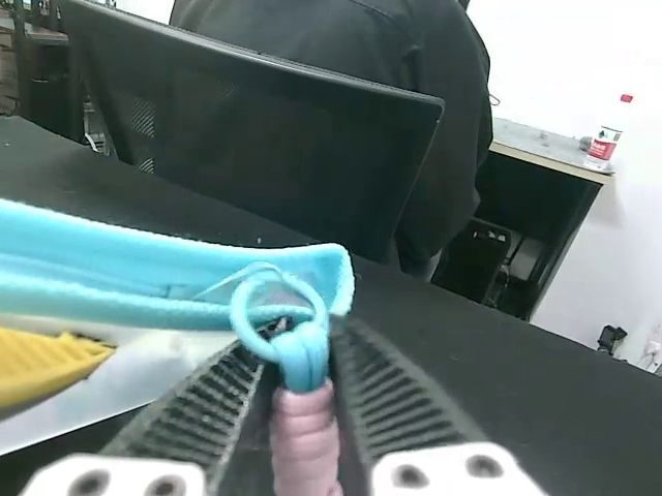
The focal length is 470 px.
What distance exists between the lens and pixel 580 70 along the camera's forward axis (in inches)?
45.32

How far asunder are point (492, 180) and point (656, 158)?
355 millimetres

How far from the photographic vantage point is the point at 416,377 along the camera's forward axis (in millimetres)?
98

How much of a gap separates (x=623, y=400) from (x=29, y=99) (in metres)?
2.119

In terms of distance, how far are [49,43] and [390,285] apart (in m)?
1.955

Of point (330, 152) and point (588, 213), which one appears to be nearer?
point (330, 152)

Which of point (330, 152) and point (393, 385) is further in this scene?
point (330, 152)

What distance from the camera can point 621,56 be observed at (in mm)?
1054

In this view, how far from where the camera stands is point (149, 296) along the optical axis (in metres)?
0.113

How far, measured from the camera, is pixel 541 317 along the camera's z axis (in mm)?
1100

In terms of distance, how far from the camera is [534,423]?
1.042 feet

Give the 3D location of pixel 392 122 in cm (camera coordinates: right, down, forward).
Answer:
(6.5, -11.5, 45.0)

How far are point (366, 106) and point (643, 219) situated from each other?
0.726 meters

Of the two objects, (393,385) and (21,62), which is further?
(21,62)

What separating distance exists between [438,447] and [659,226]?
994 millimetres

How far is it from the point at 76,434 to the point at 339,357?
0.665ft

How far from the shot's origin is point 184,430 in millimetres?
85

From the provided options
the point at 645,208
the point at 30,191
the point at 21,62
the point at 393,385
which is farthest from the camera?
the point at 21,62

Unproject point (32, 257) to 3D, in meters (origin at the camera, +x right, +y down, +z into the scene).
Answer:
(-0.061, 0.003, 0.098)

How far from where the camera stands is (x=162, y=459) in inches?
3.05

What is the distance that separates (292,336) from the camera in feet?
0.371

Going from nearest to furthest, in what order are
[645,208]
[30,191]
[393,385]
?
[393,385], [30,191], [645,208]

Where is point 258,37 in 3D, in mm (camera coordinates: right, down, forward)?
(-77, -239, 548)
